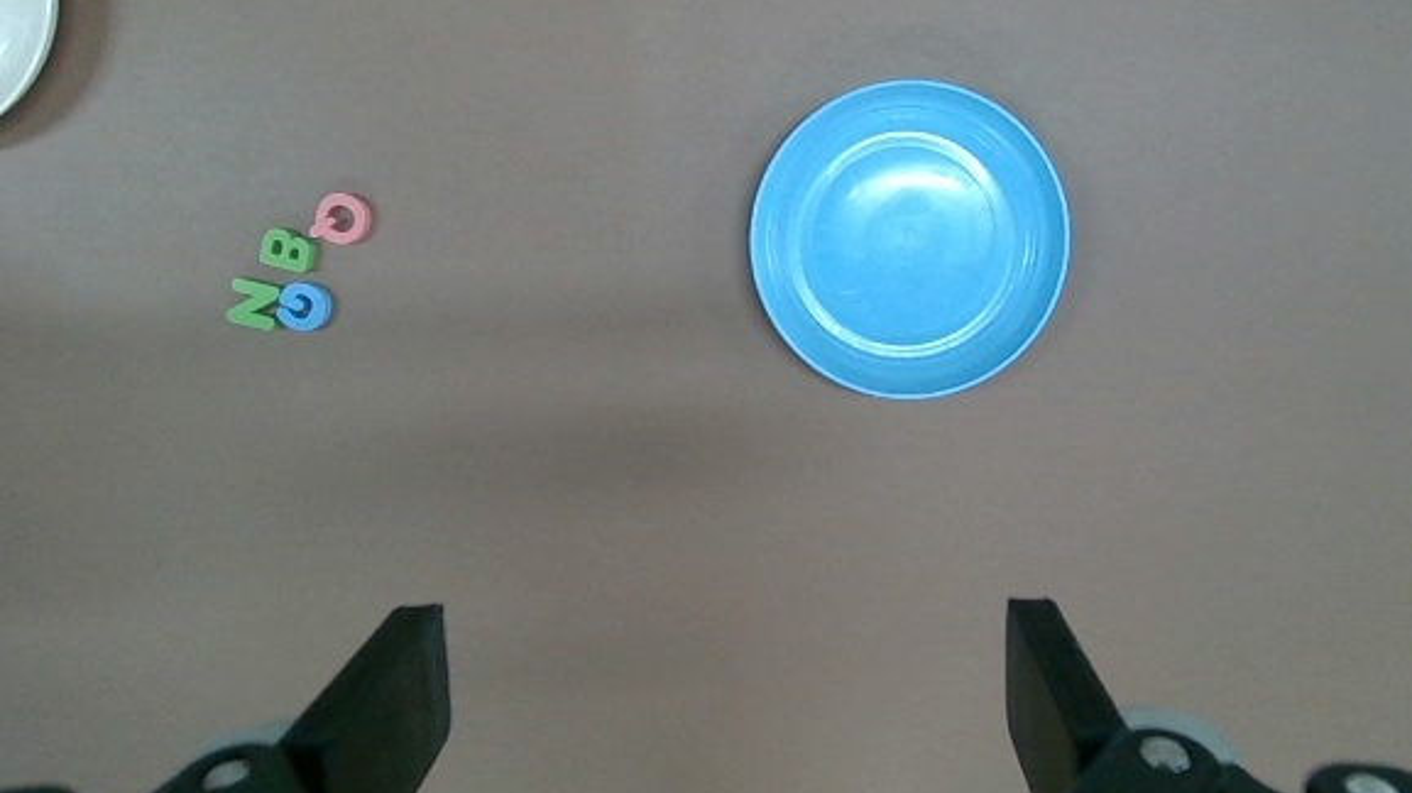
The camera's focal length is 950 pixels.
The blue plate at (911,226) is roughly 20 cm across.
The blue plate at (911,226) is at a depth of 61 cm.
